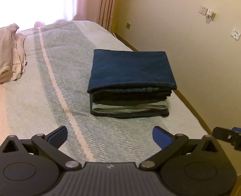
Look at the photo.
Need the farther of the herringbone grey-and-pink striped cover near <58, 93> and the spot at pixel <64, 48> from the camera.
A: the herringbone grey-and-pink striped cover near <58, 93> B: the spot at pixel <64, 48>
B
How far apart are the spot at pixel <64, 48> and the herringbone grey-and-pink striped cover near <58, 93> in real space, point to point?
A: 57.0 cm B: 35.8 cm
B
The spot at pixel <206, 67> is how far from the spot at pixel <187, 54>?
A: 16.2 cm B: 40.5 cm C: 25.6 cm
C
please estimate depth for the spot at pixel <3, 125>
A: 36.0 cm B: 17.1 cm
A
Depth to the spot at pixel <206, 67>, please.
A: 56.0 cm B: 109.9 cm
B
Estimate the distance between the camera and the spot at pixel <153, 119>.
A: 52.5 cm B: 101.1 cm
A
Depth-wise, the spot at pixel <187, 54> or the spot at pixel <62, 86>: which comes first?
A: the spot at pixel <187, 54> B: the spot at pixel <62, 86>
B
does the camera sit more than 3 cm from the spot at pixel <167, 152>
A: No B: Yes
B
